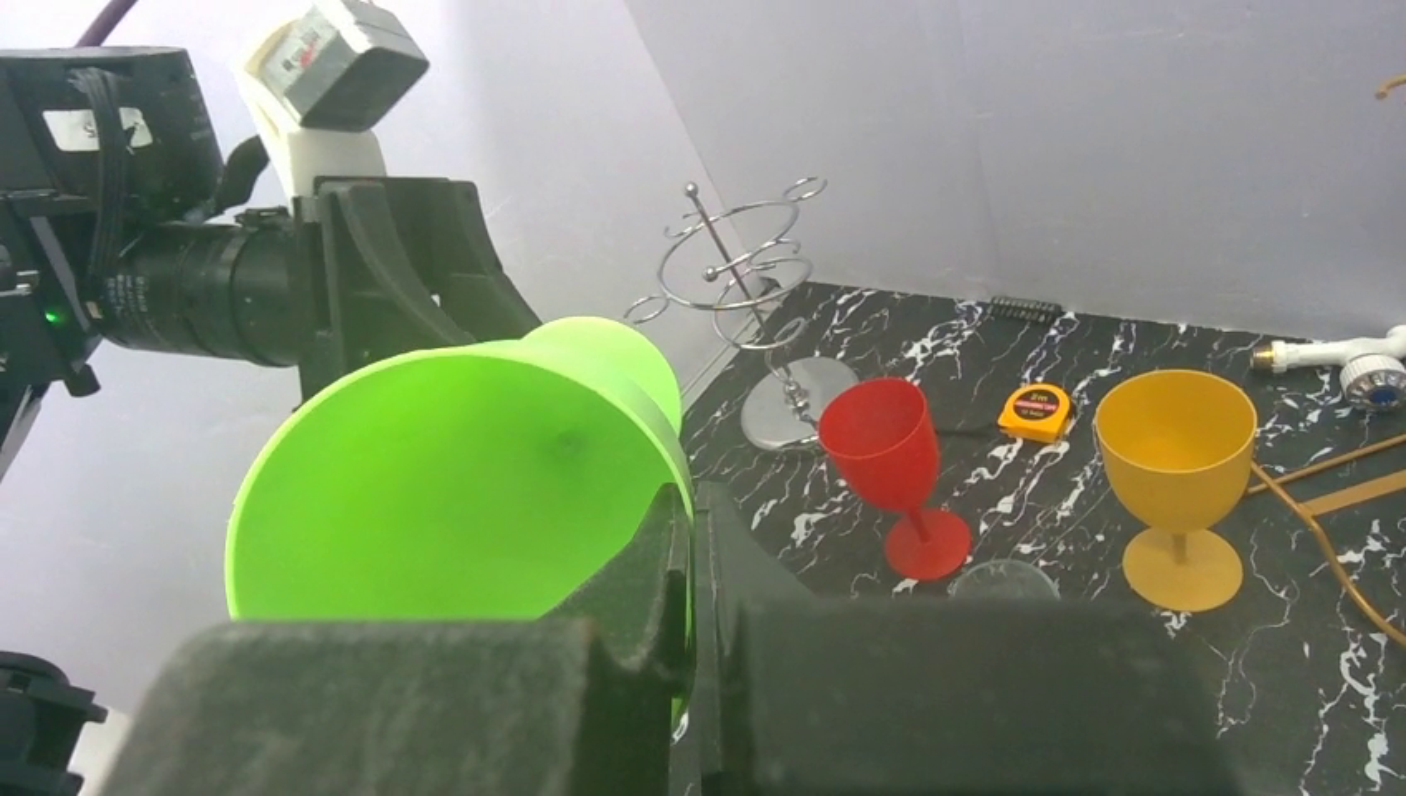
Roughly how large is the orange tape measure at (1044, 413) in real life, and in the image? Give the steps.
Physical size: about 5.7 cm
Endpoints: (1005, 404), (1069, 419)
Size in pixels = sqrt((1069 - 1005)^2 + (419 - 404)^2) = 66 px
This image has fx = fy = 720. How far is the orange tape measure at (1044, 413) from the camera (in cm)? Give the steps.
Depth = focal length * physical size / size in pixels = 720 * 5.7 / 66 = 62.2 cm
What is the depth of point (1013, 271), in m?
0.773
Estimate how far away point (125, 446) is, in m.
0.627
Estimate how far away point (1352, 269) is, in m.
0.564
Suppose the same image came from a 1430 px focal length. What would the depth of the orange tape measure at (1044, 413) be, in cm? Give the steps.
Depth = focal length * physical size / size in pixels = 1430 * 5.7 / 66 = 123.5 cm
